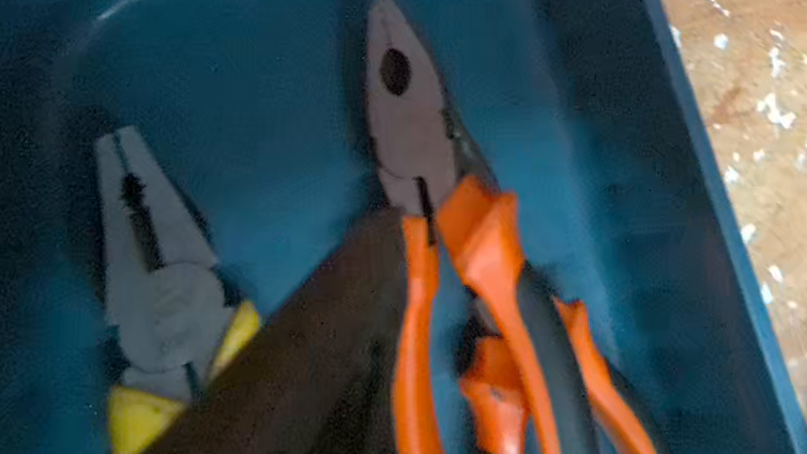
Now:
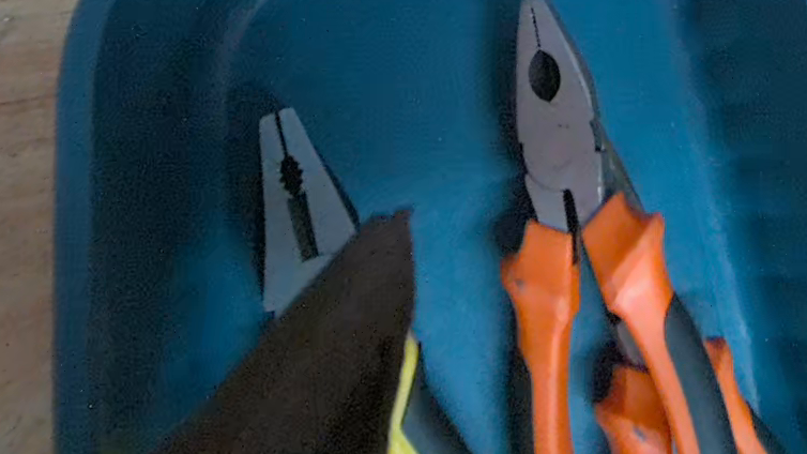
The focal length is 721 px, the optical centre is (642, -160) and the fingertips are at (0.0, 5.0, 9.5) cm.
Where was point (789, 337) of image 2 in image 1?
[642, 290]
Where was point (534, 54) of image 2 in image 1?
[385, 52]
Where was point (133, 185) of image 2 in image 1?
out of view
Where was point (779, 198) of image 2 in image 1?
[628, 165]
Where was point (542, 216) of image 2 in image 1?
[396, 205]
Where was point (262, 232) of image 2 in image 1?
[102, 250]
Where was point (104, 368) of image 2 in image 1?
out of view
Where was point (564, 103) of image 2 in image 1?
[415, 96]
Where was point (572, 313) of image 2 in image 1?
[430, 292]
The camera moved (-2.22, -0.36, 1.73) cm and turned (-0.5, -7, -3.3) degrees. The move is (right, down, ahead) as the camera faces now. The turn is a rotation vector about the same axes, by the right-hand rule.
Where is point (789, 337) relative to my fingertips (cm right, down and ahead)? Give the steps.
Match in image 1: (642, 290)
Lens distortion: small
Corrected for the turn = (642, 290) rotated by (0.5, 7, 3.3) degrees = (704, 285)
Shift in x = 704 − 789 = -85 px
Pixels from centre = 704 − 642 = 62 px
Depth = (focal length × move right − pixels from centre × move ahead) / shift = (721 × (-2.22) − 62 × 1.73) / (-85) = (-1600.62 − 107.26) / (-85) = -1707.88 / (-85) = 20.1 cm
Right of the camera ≈ 4.1 cm
Down from the camera ≈ 13.0 cm
Offset = (right, down, depth) − fingertips = (4.1, 13.0, 20.1) − (0.0, 5.0, 9.5) = (4.1, 8.0, 10.6) cm
Between the fingers? no
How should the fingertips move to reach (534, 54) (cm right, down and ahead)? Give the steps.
Match in image 1: (385, 52)
Lens distortion: small
Corrected for the turn = (385, 52) rotated by (0.5, 7, 3.3) degrees = (470, 26)
Shift in x = 470 − 534 = -64 px
Pixels from centre = 470 − 642 = -172 px
Depth = (focal length × move right − pixels from centre × move ahead) / shift = (721 × (-2.22) − (-172) × 1.73) / (-64) = (-1600.62 − (-297.56)) / (-64) = -1303.06 / (-64) = 20.4 cm
Right of the camera ≈ -3.0 cm
Down from the camera ≈ 5.7 cm
Offset = (right, down, depth) − fingertips = (-3.0, 5.7, 20.4) − (0.0, 5.0, 9.5) = (-3.0, 0.7, 10.9) cm
Between the fingers? no
